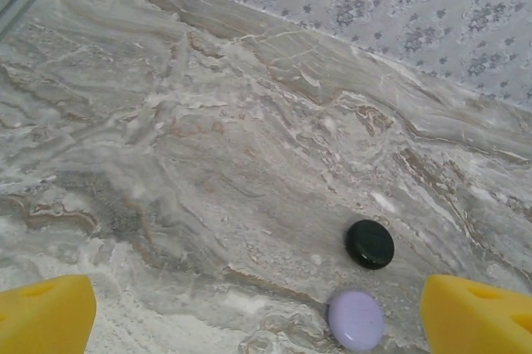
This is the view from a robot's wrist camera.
How far is the lilac round case located at (356, 319) located from the black round case located at (371, 243)? I need it in mm. Leave out the unit.
74
How much is the width of the black round case located at (371, 243)? I need it in mm. Leave out the unit.
49
how far away is the black round case located at (371, 243) from the camera in this shot
I need it in mm. Leave out the unit.
346
